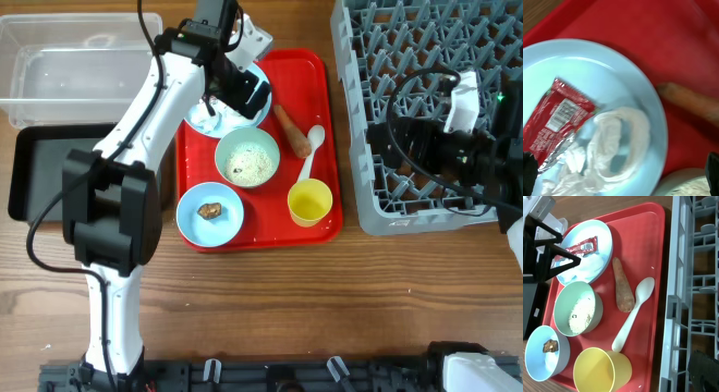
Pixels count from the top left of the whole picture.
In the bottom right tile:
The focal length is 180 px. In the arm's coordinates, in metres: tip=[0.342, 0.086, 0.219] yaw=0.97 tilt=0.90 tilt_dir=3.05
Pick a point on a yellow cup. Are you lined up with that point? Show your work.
Yellow cup: pixel (598, 370)
Where the gripper would land if lowered straight down: (666, 356)
Gap right in the image ≈ -0.135 m
Gap up in the image ≈ -0.026 m
Image right, in the arm's axes = (cos(yaw), sin(yaw)) = (cos(0.97), sin(0.97)) = (0.565, 0.825)
Image up, in the arm's axes = (-sin(yaw), cos(yaw)) = (-0.825, 0.565)
Move = gap right × image right + gap up × image up = -0.135 × (0.565, 0.825) + (-0.026) × (-0.825, 0.565) = (-0.055, -0.126) m
Target = tip + move = (0.342, 0.086) + (-0.055, -0.126) = (0.287, -0.040) m
Distance to move = √((-0.055)² + (-0.126)²) = 0.137 m
Lined up (within 0.02 m)? 0.137 ≥ 0.02, so no
